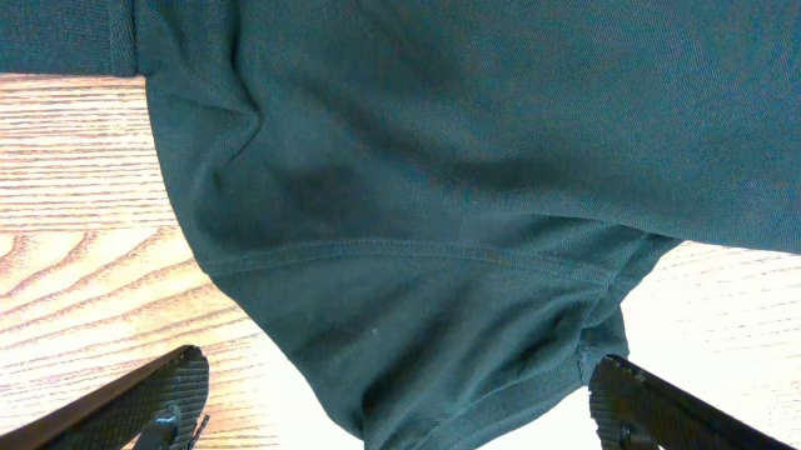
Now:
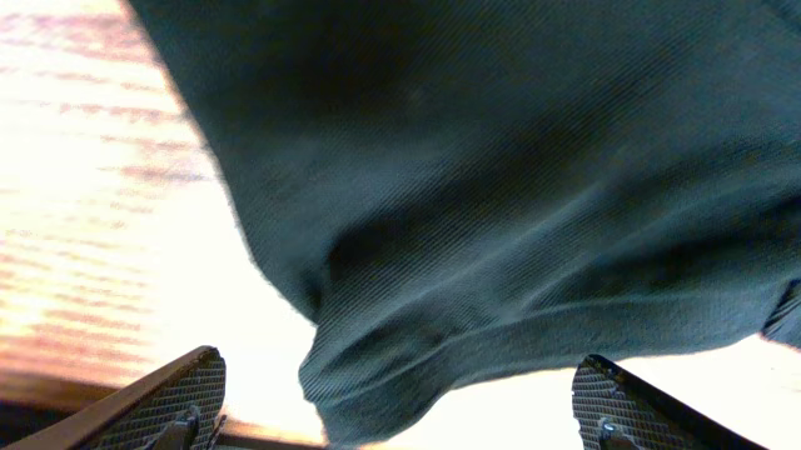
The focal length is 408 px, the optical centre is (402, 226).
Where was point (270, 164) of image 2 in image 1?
[325, 367]
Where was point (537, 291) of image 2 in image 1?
[467, 391]
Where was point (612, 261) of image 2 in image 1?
[498, 365]
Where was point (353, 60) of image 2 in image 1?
[347, 319]
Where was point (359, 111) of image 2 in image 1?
[356, 336]
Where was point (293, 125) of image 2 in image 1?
[331, 349]
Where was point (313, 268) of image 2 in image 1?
[355, 409]
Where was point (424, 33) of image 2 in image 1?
[371, 303]
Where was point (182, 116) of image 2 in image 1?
[285, 357]
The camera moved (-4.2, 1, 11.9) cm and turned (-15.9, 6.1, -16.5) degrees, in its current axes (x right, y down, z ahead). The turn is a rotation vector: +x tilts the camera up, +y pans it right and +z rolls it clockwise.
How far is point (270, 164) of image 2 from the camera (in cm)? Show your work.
In image 1: (325, 367)
Lens distortion: small
Without the rotation = (325, 367) rotated by (15.9, -6.1, 16.5) degrees = (263, 219)
Parallax in y = 219 − 164 = 55 px
Pixels from centre = 219 − 226 = -7 px
Depth = (focal length × move down − pixels from centre × move ahead) ÷ parallax = (408 × 1 − (-7) × 11.9) ÷ 55 = (408 − (-83.3)) ÷ 55 = 491.3 ÷ 55 = 8.9 cm
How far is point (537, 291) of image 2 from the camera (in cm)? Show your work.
In image 1: (467, 391)
Lens distortion: small
Without the rotation = (467, 391) rotated by (15.9, -6.1, 16.5) degrees = (390, 275)
Parallax in x = 390 − 537 = -147 px
Pixels from centre = 390 − 402 = -12 px
Depth = (focal length × move right − pixels from centre × move ahead) ÷ parallax = (408 × (-4.2) − (-12) × 11.9) ÷ (-147) = (-1713.6 − (-142.8)) ÷ (-147) = -1570.8 ÷ (-147) = 10.7 cm
